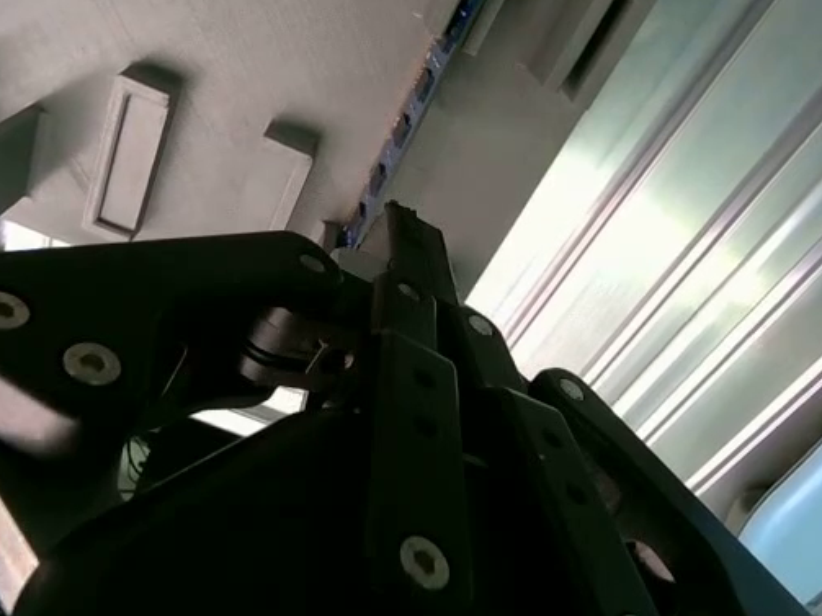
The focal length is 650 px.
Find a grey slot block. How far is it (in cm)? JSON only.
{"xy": [146, 92], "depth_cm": 19.6}
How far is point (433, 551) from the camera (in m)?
0.07
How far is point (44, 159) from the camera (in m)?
0.22
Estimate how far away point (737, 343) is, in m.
0.25
